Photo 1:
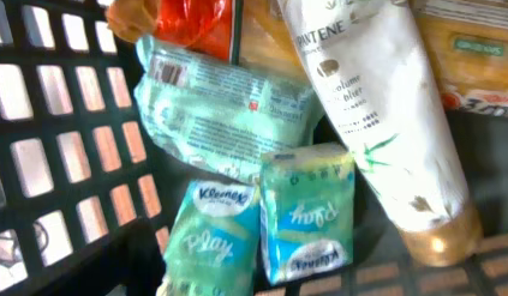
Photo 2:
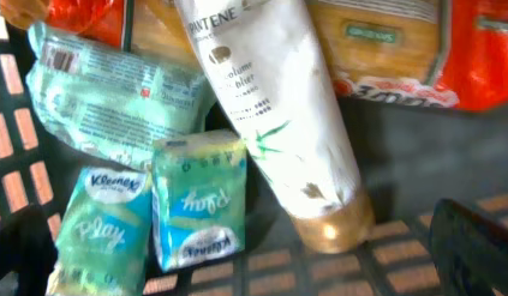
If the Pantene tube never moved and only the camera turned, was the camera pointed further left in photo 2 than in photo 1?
no
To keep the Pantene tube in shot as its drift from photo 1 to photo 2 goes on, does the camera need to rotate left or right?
left
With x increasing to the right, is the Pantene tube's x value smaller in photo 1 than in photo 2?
no
